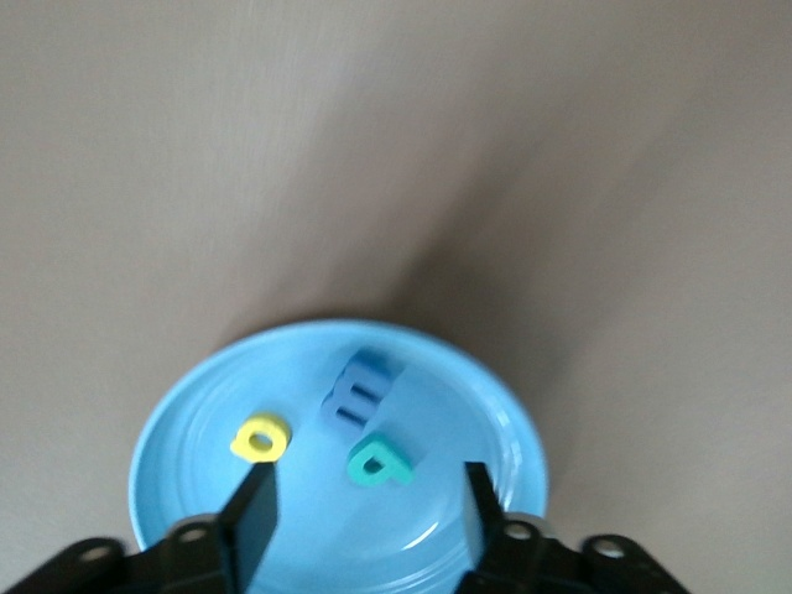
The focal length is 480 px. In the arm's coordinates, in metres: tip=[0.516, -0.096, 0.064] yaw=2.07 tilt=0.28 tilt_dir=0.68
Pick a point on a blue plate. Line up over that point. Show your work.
Blue plate: at (187, 408)
Where the gripper would land: (370, 390)
Error right in the picture ≈ -0.084 m
Error up in the picture ≈ -0.006 m
Picture right, in the arm's axes = (cos(yaw), sin(yaw)) = (cos(2.07), sin(2.07)) = (-0.479, 0.878)
Picture up, in the arm's axes = (-sin(yaw), cos(yaw)) = (-0.878, -0.479)
Move = error right × picture right + error up × picture up = -0.084 × (-0.479, 0.878) + (-0.006) × (-0.878, -0.479) = (0.046, -0.071) m
Goal = tip + move = (0.516, -0.096) + (0.046, -0.071) = (0.562, -0.167) m
Length of the move = √(0.046² + (-0.071)²) = 0.085 m
Lined up to begin with (within 0.02 m)? 0.085 ≥ 0.02, so no
